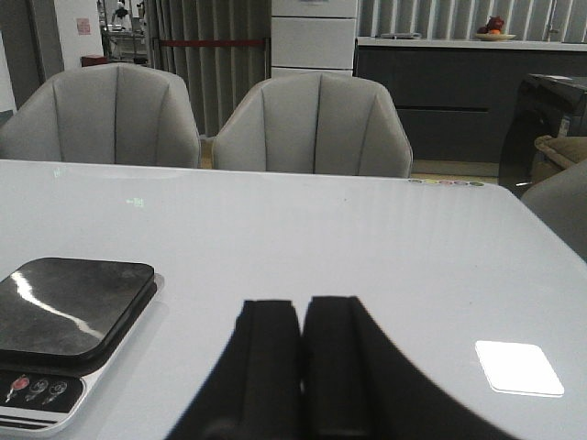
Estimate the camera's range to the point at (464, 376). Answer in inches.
It's roughly 15.2 inches from the lens.

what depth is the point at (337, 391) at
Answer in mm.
I'd estimate 91 millimeters.

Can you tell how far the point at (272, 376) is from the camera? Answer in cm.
Depth: 9.1 centimeters.

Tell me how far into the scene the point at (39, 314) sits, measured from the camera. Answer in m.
Close to 0.387 meters.

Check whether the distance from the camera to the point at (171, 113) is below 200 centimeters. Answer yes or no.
yes

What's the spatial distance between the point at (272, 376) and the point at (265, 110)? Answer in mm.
Roughly 1097 millimeters in a straight line.

